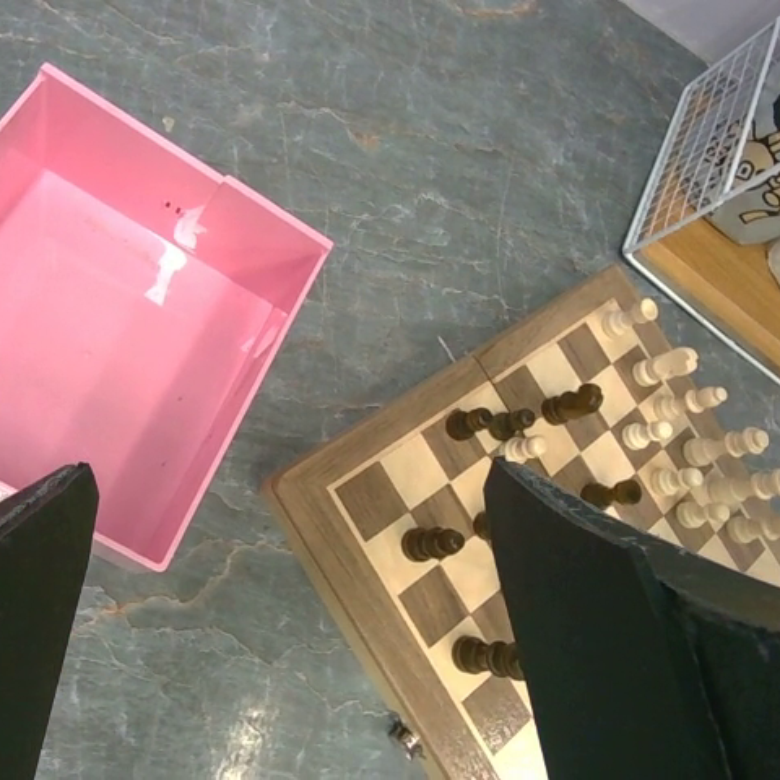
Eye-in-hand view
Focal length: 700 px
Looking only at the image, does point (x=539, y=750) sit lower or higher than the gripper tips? Lower.
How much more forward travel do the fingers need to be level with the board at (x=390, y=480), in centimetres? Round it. 12 cm.
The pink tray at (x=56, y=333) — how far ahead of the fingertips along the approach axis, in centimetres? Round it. 16 cm.
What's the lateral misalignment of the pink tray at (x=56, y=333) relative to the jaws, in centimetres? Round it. 12 cm left.
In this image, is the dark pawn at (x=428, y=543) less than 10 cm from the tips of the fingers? No.
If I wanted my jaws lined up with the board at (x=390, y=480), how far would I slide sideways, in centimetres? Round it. 5 cm right.
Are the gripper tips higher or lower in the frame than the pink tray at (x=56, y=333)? Lower.
